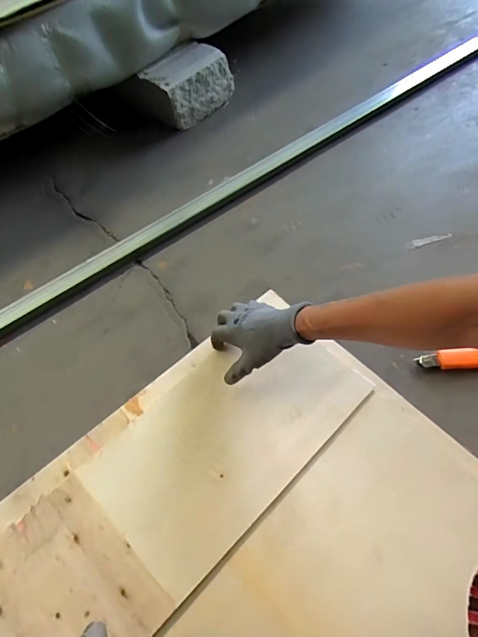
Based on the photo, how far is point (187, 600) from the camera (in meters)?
0.460

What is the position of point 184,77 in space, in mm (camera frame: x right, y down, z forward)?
(-132, -586, 960)

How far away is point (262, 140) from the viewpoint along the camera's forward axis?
40.70 inches

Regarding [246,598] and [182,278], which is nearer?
[246,598]

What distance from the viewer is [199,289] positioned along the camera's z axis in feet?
2.369

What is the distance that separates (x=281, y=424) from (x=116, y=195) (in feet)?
2.319

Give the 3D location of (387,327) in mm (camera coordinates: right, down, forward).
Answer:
(158, 10, 421)

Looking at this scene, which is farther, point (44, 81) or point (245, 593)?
point (44, 81)

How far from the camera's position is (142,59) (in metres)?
0.940

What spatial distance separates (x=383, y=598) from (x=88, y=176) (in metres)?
0.979

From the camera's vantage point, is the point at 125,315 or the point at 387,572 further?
the point at 125,315

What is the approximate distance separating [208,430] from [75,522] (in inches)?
8.05

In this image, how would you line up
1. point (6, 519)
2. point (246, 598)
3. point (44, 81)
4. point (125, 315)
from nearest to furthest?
point (246, 598)
point (6, 519)
point (125, 315)
point (44, 81)

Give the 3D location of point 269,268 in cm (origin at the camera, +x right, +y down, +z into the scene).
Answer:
(5.7, -9.3, 73.4)

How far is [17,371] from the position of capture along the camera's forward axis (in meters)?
0.648

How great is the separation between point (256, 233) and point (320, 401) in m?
0.376

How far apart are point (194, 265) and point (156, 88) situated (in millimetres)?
503

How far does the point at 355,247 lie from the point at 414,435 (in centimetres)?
36.2

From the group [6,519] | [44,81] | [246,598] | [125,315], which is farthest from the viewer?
[44,81]

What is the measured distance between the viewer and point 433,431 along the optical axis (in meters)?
0.564

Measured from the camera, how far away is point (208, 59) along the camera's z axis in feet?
3.327

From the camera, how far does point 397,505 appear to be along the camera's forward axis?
50.2 centimetres

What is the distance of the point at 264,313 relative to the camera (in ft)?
1.804
